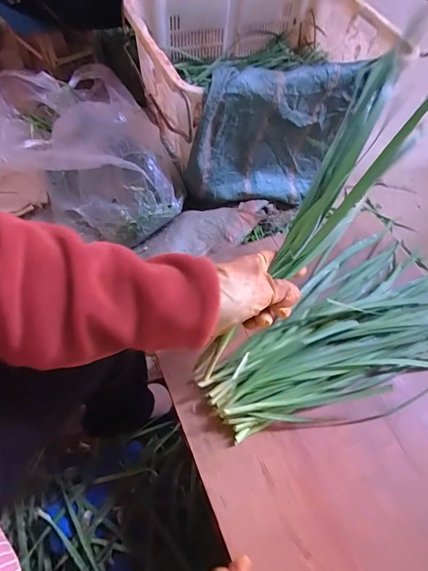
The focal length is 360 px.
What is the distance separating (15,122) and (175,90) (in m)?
0.612

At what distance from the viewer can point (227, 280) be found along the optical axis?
30.1 centimetres

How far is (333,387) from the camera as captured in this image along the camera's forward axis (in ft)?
1.383

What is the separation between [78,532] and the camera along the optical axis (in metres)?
0.508

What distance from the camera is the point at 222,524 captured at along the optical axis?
14.15 inches

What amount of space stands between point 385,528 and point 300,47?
132.5cm

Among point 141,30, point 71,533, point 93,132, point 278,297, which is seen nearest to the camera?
point 278,297

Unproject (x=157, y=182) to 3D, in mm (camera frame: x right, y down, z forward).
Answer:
(-128, -235, 816)

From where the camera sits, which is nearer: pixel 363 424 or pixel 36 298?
pixel 36 298

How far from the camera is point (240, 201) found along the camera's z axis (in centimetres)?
97.4

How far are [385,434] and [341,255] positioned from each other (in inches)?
9.78

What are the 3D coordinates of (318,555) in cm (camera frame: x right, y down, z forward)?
(10.4, 26.9, 35.7)

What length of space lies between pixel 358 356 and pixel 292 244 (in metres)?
0.188

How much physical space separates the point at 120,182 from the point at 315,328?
23.56 inches

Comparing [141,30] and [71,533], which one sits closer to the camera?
[71,533]

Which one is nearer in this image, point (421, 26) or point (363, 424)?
point (363, 424)

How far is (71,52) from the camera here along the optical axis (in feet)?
3.675

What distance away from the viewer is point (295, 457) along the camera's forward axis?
398 mm

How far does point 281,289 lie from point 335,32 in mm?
1099

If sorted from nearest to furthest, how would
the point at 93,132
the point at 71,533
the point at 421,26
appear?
the point at 71,533
the point at 93,132
the point at 421,26

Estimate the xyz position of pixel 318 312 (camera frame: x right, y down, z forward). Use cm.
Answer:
(13.6, 3.5, 46.4)

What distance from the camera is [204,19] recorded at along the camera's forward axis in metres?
1.019

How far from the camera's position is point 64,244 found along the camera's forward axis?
0.276 meters
